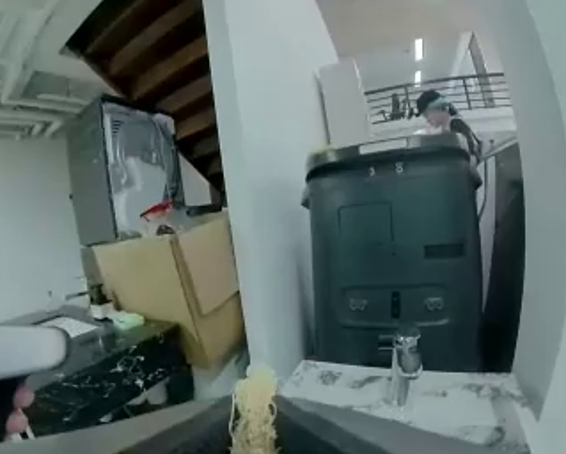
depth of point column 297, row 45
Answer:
Close to 160.5 cm.
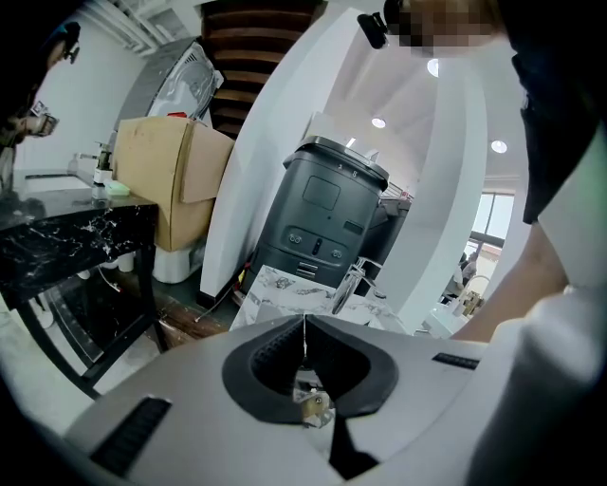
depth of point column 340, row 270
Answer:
Close to 75.9 cm.
